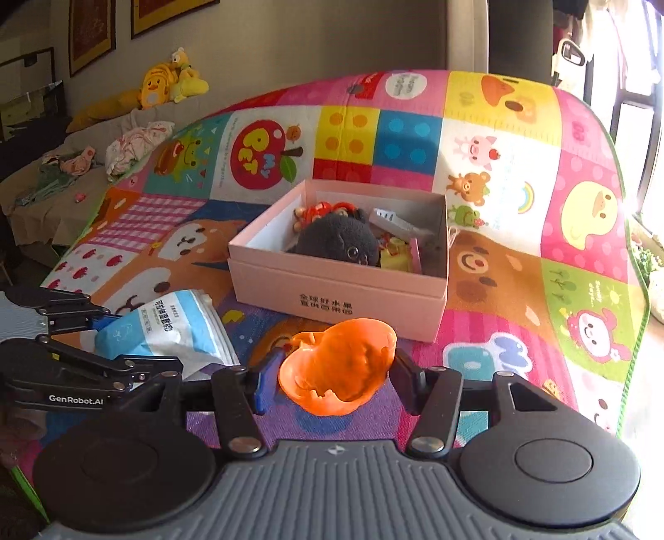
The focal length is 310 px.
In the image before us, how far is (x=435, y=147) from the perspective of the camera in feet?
1.406

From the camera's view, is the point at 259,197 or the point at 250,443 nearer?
the point at 250,443

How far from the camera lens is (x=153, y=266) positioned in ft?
1.229

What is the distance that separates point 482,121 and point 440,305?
0.341m

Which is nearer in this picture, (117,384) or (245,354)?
(117,384)

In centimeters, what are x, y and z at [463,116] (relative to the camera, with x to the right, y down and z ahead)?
(19.8, -25.3, 40.4)

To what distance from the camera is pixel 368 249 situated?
0.908ft

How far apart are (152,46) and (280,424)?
199.8 centimetres

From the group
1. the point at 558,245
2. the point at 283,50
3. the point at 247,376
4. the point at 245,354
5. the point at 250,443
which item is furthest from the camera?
the point at 283,50

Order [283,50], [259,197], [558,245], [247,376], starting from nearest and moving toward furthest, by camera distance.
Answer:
[247,376]
[558,245]
[259,197]
[283,50]

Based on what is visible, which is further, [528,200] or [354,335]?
[528,200]

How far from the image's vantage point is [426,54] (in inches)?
37.59

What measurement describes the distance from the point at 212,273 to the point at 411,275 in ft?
0.793

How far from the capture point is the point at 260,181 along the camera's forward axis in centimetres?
52.5

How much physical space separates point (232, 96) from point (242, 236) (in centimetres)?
111.7

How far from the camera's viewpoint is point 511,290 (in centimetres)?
33.3

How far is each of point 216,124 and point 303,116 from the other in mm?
198

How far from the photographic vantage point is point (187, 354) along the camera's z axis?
0.202 meters

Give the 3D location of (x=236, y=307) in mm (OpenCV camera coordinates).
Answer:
(-102, 28, 306)

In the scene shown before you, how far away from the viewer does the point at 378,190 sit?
1.285 ft

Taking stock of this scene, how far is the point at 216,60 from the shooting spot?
1162mm

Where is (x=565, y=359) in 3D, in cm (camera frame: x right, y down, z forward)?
(27.0, 9.3, 28.2)

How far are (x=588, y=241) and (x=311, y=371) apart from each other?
1.747 feet
